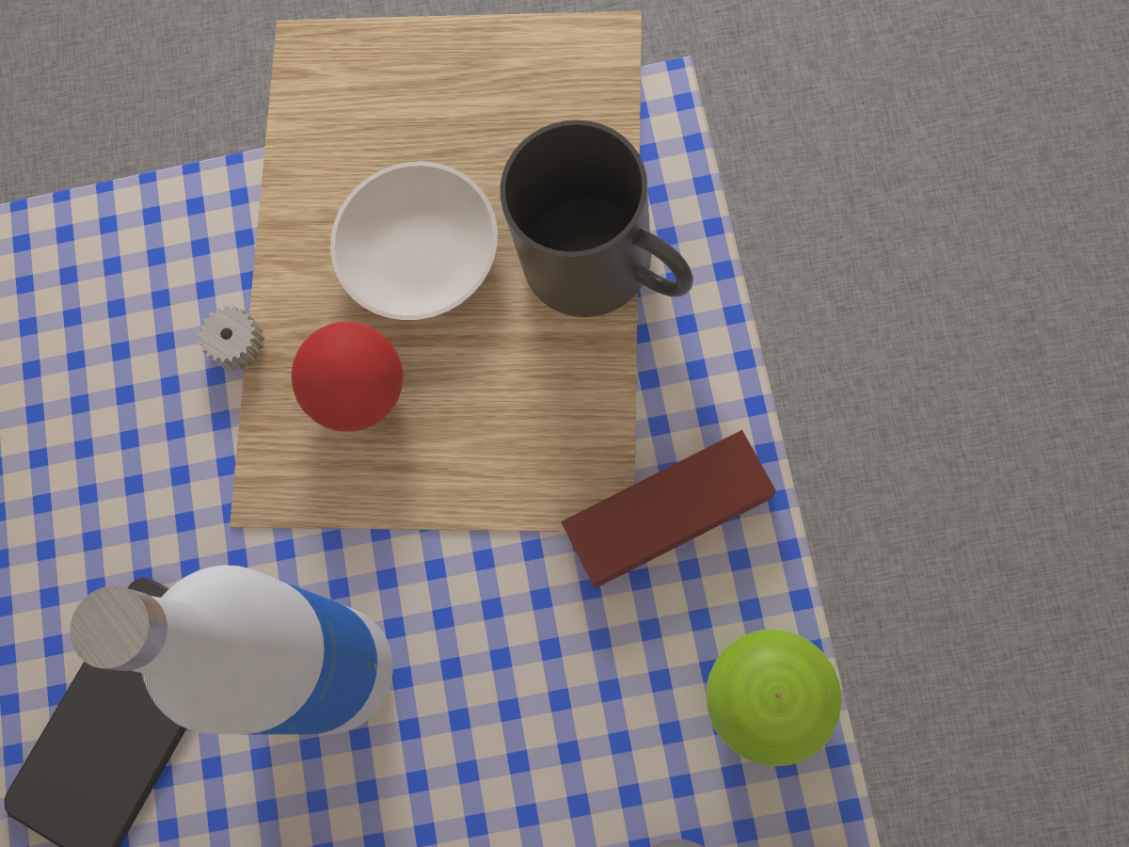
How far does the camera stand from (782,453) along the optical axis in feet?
2.478

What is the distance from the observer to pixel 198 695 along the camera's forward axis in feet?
1.733

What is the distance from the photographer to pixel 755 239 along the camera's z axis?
172.9 cm

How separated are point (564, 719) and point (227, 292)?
1.149 ft

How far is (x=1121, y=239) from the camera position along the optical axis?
66.26 inches

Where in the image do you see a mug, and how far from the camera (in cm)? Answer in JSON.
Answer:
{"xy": [581, 211], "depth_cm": 79.9}

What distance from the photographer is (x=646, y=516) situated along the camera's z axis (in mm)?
727

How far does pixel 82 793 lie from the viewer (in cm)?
73.5

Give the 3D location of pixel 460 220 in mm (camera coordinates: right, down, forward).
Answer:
(-67, -131, 803)

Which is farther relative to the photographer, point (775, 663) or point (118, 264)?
point (118, 264)

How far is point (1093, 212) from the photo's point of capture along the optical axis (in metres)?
1.696

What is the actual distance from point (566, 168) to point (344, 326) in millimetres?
165

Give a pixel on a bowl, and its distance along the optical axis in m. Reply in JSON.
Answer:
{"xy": [414, 240], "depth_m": 0.804}

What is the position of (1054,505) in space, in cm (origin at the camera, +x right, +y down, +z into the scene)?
(63.1, 10.6, 160.5)

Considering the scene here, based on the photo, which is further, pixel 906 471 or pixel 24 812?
pixel 906 471

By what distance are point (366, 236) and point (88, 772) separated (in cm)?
36.7

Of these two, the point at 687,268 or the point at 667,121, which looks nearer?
the point at 687,268

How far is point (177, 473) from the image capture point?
0.786 metres

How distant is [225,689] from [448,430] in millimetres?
276
